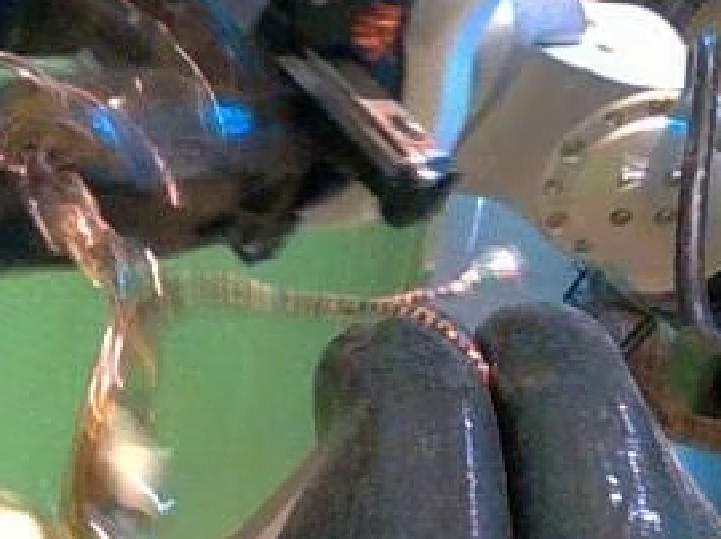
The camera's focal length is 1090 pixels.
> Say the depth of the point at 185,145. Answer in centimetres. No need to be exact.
Approximately 15 cm
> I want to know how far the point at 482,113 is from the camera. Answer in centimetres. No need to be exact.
Approximately 25 cm
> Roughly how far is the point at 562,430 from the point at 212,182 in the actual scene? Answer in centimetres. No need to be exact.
Approximately 9 cm
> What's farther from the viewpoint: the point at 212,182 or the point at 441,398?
The point at 212,182
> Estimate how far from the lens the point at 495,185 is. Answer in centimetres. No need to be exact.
Approximately 27 cm
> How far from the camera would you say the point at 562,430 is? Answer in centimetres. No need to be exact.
Approximately 7 cm
